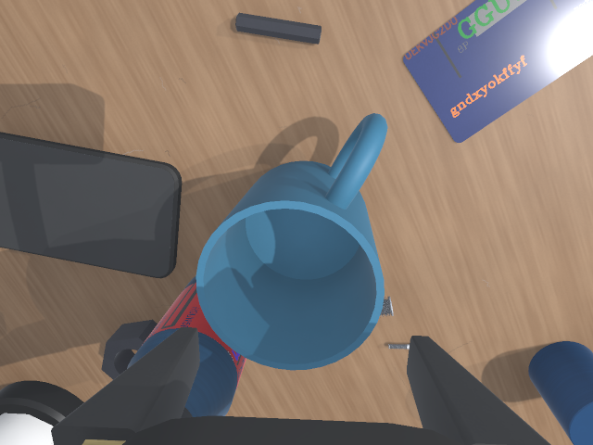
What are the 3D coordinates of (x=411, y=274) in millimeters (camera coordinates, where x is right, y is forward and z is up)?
(68, 237, -31)

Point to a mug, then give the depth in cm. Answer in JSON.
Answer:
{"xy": [298, 261], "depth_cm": 23.7}

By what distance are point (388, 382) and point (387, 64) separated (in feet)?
0.64

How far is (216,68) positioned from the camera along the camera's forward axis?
21.0 cm

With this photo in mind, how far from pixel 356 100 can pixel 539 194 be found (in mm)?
111

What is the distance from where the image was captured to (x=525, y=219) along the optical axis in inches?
8.66

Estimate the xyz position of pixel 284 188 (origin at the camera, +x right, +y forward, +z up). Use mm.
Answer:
(-5, 162, 14)

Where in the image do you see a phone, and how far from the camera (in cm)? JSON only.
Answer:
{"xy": [89, 206], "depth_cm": 23.3}

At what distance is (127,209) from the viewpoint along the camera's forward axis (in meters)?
0.23

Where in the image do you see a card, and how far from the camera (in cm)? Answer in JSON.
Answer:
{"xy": [498, 57], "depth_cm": 19.5}

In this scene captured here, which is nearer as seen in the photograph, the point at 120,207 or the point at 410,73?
the point at 410,73

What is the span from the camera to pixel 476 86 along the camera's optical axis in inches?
7.87

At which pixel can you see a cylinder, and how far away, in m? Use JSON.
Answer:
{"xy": [566, 387], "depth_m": 0.215}

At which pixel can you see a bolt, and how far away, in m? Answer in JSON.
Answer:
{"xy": [398, 346], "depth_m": 0.249}

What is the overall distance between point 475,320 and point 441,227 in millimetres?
65

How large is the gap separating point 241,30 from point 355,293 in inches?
5.56

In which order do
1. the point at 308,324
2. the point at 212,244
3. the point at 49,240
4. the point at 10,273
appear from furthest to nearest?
the point at 10,273 > the point at 49,240 > the point at 308,324 > the point at 212,244

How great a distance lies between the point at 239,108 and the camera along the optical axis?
0.706ft

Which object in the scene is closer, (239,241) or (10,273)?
(239,241)

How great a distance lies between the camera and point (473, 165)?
0.700 ft

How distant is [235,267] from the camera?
0.20m

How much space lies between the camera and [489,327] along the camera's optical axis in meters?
0.24
